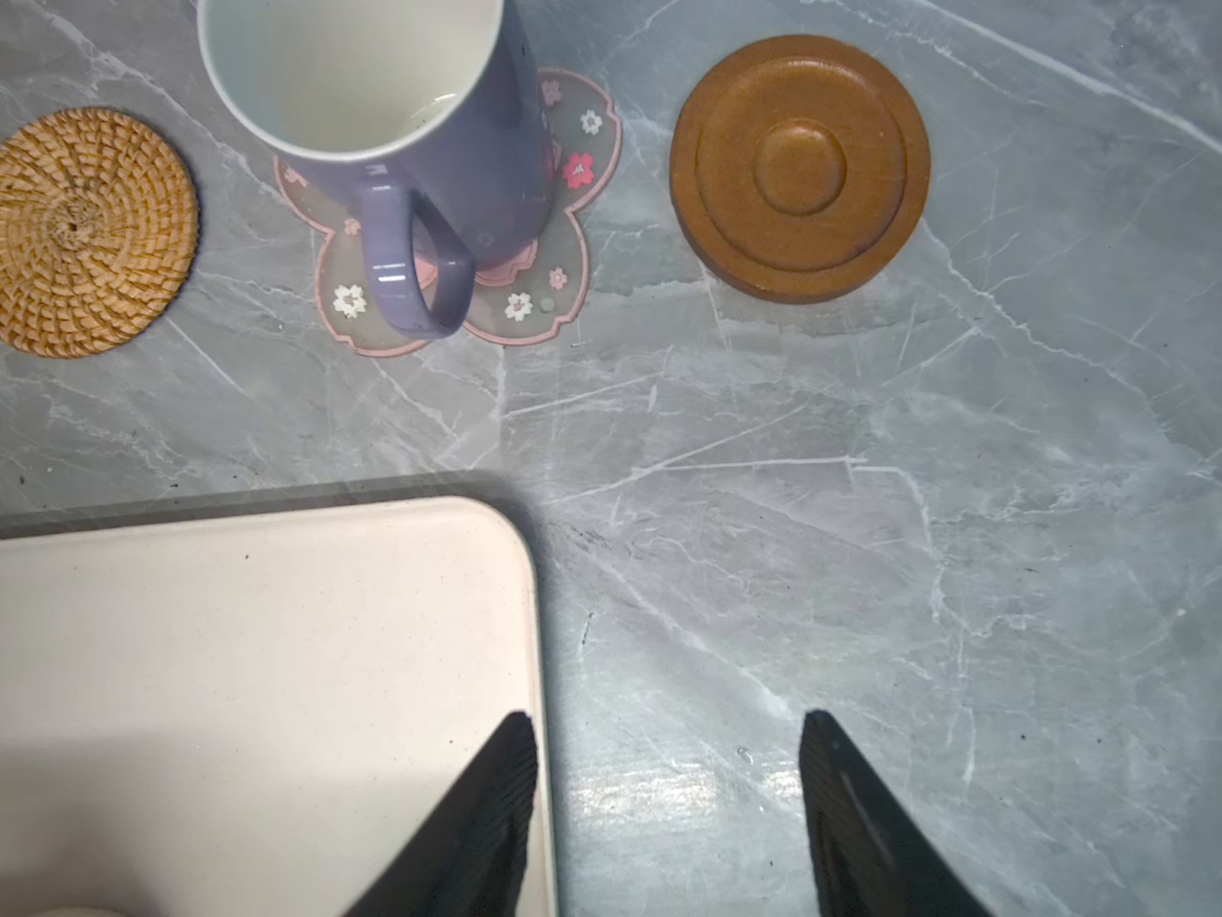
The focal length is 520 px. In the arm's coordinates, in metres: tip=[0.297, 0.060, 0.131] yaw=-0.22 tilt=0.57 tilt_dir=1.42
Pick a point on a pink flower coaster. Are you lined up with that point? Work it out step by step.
Pink flower coaster: pixel (528, 294)
Where the gripper would land: (674, 605)
Gap right in the picture ≈ -0.063 m
Gap up in the picture ≈ 0.124 m
Picture right, in the arm's axes = (cos(yaw), sin(yaw)) = (cos(-0.22), sin(-0.22)) = (0.976, -0.218)
Picture up, in the arm's axes = (-sin(yaw), cos(yaw)) = (0.218, 0.976)
Move = gap right × picture right + gap up × picture up = -0.063 × (0.976, -0.218) + 0.124 × (0.218, 0.976) = (-0.034, 0.135) m
New position = tip + move = (0.297, 0.060) + (-0.034, 0.135) = (0.263, 0.195) m
Distance to move = √((-0.034)² + 0.135²) = 0.139 m
Lined up (within 0.02 m)? 0.139 ≥ 0.02, so no
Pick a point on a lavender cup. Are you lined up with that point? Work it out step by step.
Lavender cup: pixel (457, 170)
Where the gripper would land: (674, 605)
Gap right in the picture ≈ -0.064 m
Gap up in the picture ≈ 0.135 m
Picture right, in the arm's axes = (cos(yaw), sin(yaw)) = (cos(-0.22), sin(-0.22)) = (0.976, -0.218)
Picture up, in the arm's axes = (-sin(yaw), cos(yaw)) = (0.218, 0.976)
Move = gap right × picture right + gap up × picture up = -0.064 × (0.976, -0.218) + 0.135 × (0.218, 0.976) = (-0.033, 0.146) m
New position = tip + move = (0.297, 0.060) + (-0.033, 0.146) = (0.264, 0.206) m
Distance to move = √((-0.033)² + 0.146²) = 0.150 m
Lined up (within 0.02 m)? 0.150 ≥ 0.02, so no
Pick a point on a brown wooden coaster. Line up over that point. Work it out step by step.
Brown wooden coaster: pixel (799, 154)
Where the gripper would land: (674, 605)
Gap right in the picture ≈ 0.056 m
Gap up in the picture ≈ 0.180 m
Picture right, in the arm's axes = (cos(yaw), sin(yaw)) = (cos(-0.22), sin(-0.22)) = (0.976, -0.218)
Picture up, in the arm's axes = (-sin(yaw), cos(yaw)) = (0.218, 0.976)
Move = gap right × picture right + gap up × picture up = 0.056 × (0.976, -0.218) + 0.180 × (0.218, 0.976) = (0.094, 0.163) m
New position = tip + move = (0.297, 0.060) + (0.094, 0.163) = (0.391, 0.223) m
Distance to move = √(0.094² + 0.163²) = 0.188 m
Already lined up (within 0.02 m)? 0.188 ≥ 0.02, so no
